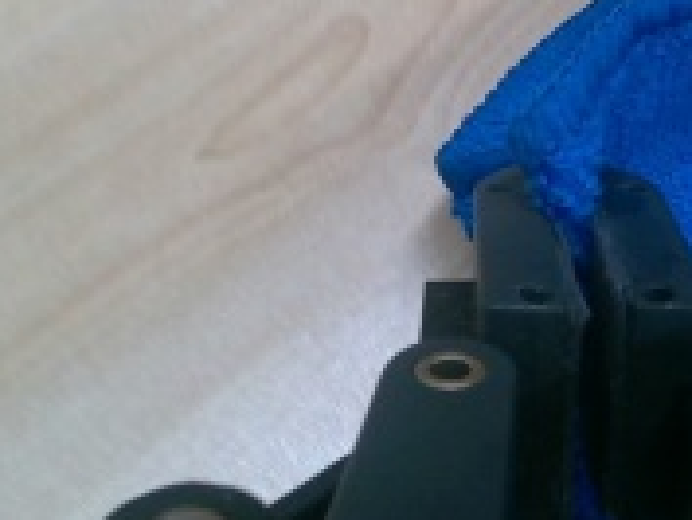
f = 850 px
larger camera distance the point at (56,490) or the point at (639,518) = point at (56,490)
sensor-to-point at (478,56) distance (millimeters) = 143
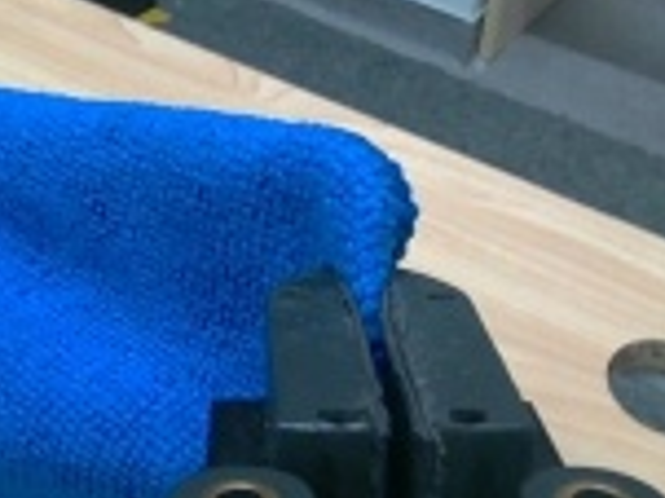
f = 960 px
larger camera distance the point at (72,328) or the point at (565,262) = point at (565,262)
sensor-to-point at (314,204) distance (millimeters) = 101
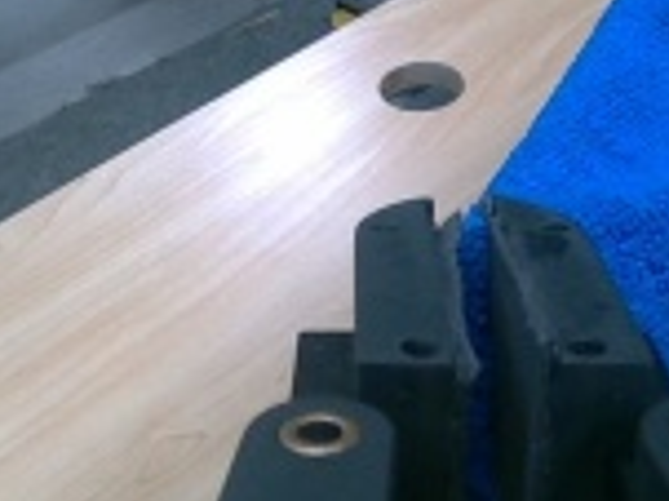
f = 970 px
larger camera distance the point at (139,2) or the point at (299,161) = point at (139,2)
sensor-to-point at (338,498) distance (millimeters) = 65
